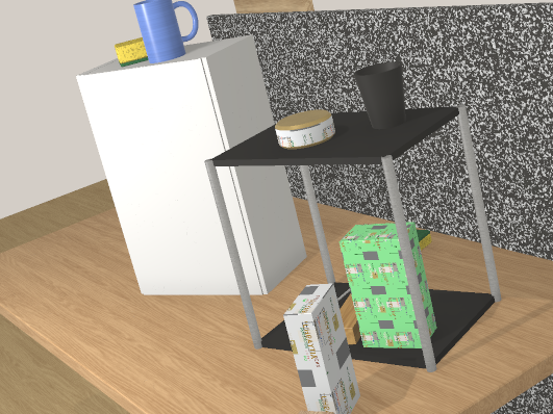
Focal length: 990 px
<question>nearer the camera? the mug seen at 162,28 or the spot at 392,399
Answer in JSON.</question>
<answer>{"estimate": "spot at 392,399"}</answer>
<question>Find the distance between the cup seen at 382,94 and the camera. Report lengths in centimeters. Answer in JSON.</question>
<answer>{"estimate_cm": 139}</answer>
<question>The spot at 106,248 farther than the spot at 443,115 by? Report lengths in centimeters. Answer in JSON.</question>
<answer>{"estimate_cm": 83}</answer>
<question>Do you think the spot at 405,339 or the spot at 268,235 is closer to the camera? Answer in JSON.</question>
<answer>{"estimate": "spot at 405,339"}</answer>
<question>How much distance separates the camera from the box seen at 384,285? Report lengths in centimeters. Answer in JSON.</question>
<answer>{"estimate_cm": 141}</answer>
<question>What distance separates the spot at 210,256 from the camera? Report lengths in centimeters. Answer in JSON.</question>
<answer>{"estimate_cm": 180}</answer>
